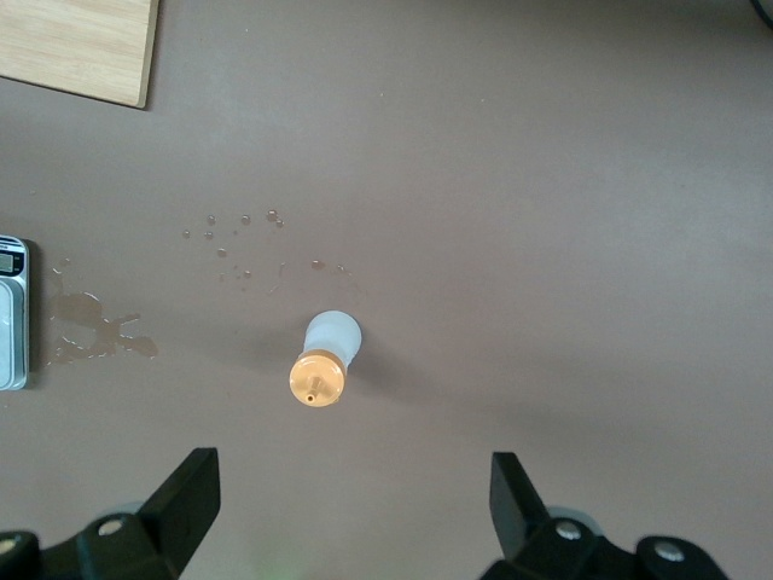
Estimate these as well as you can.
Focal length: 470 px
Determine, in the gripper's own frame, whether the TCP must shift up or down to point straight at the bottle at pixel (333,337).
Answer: Shift down.
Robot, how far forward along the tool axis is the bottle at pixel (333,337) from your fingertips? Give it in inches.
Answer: Approximately 13.9 in.
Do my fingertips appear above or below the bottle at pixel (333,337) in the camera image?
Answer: The fingertips appear below the bottle at pixel (333,337) in the camera image.
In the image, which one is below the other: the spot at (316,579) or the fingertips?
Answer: The spot at (316,579) appears below the fingertips in the image.
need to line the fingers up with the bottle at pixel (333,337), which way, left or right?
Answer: The bottle at pixel (333,337)? left.
